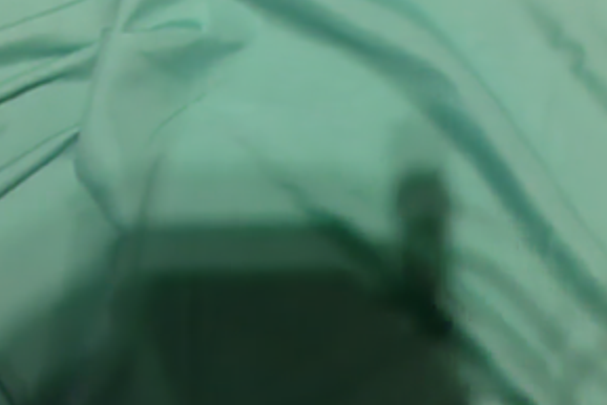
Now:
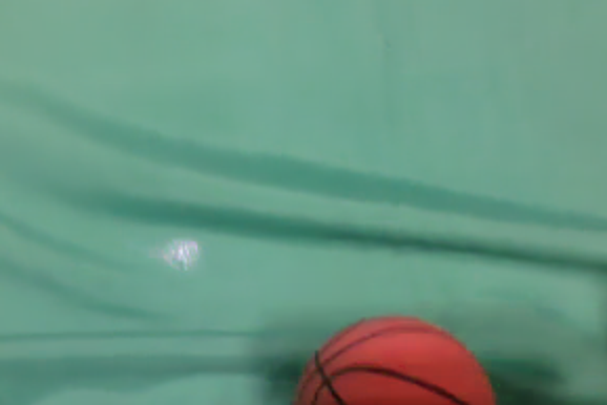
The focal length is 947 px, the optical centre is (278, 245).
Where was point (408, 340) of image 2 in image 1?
out of view
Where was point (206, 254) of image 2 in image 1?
out of view
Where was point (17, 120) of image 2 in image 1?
out of view
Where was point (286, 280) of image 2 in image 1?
out of view
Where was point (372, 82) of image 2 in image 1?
out of view
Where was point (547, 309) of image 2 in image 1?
out of view
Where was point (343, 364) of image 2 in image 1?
out of view
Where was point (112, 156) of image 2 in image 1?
out of view
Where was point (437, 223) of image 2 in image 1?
out of view
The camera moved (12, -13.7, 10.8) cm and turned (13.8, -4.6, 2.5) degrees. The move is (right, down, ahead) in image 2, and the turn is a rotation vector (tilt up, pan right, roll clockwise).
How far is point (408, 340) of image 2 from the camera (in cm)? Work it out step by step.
Same point in image 1: out of view, so can't triangulate
Estimated depth ~ 27.3 cm
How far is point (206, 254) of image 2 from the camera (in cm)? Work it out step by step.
Same point in image 1: out of view, so can't triangulate
Estimated depth ~ 31.2 cm
